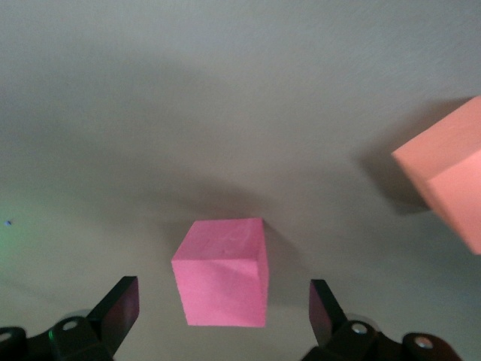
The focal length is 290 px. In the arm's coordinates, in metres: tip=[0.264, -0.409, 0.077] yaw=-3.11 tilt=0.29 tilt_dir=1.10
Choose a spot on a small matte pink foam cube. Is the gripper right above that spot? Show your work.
Small matte pink foam cube: at (219, 262)
Going straight down, the gripper lands at: (231, 268)
Gap right in the picture ~ -0.008 m
Gap up in the picture ~ 0.004 m
Picture right, in the arm's axes = (cos(yaw), sin(yaw)) = (cos(-3.11), sin(-3.11)) = (-1.000, -0.032)
Picture up, in the arm's axes = (-sin(yaw), cos(yaw)) = (0.032, -1.000)
Move = gap right * picture right + gap up * picture up = -0.008 * (-1.000, -0.032) + 0.004 * (0.032, -1.000) = (0.008, -0.004) m
Goal = tip + move = (0.264, -0.409) + (0.008, -0.004) = (0.272, -0.413) m
Distance to move = sqrt(0.008**2 + (-0.004)**2) = 0.009 m
Lined up (within 0.02 m)? 0.009 < 0.02, so yes
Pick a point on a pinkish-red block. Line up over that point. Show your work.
Pinkish-red block: at (441, 159)
Going straight down, the gripper lands at: (231, 268)
Gap right in the picture ~ 0.118 m
Gap up in the picture ~ 0.069 m
Picture right, in the arm's axes = (cos(yaw), sin(yaw)) = (cos(-3.11), sin(-3.11)) = (-1.000, -0.032)
Picture up, in the arm's axes = (-sin(yaw), cos(yaw)) = (0.032, -1.000)
Move = gap right * picture right + gap up * picture up = 0.118 * (-1.000, -0.032) + 0.069 * (0.032, -1.000) = (-0.116, -0.073) m
Goal = tip + move = (0.264, -0.409) + (-0.116, -0.073) = (0.148, -0.482) m
Distance to move = sqrt((-0.116)**2 + (-0.073)**2) = 0.137 m
Already lined up (within 0.02 m)? 0.137 >= 0.02, so no
